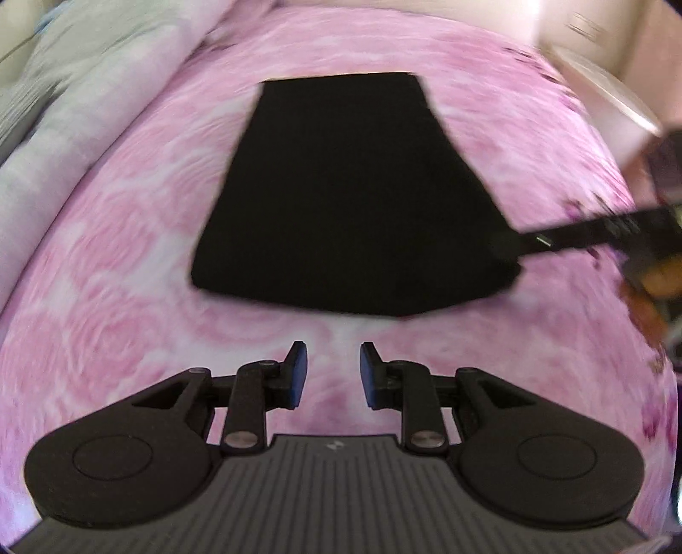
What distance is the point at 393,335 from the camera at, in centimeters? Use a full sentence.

The distance from the camera to the point at 393,335 is 23.6 centimeters.

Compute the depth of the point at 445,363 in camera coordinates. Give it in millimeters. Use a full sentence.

Seen from the camera, the point at 445,363 lies at a depth of 224 millimeters.

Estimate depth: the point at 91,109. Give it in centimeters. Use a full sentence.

From the viewpoint of this photo, the point at 91,109 is 31.3 centimeters away.

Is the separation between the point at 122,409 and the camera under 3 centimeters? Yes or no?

no

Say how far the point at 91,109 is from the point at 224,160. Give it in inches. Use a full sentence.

In the real scene, the point at 91,109 and the point at 224,160 are separated by 9.6 inches, point to point.

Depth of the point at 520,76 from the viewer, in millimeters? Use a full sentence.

The distance from the camera to the point at 520,76 is 505 millimeters.

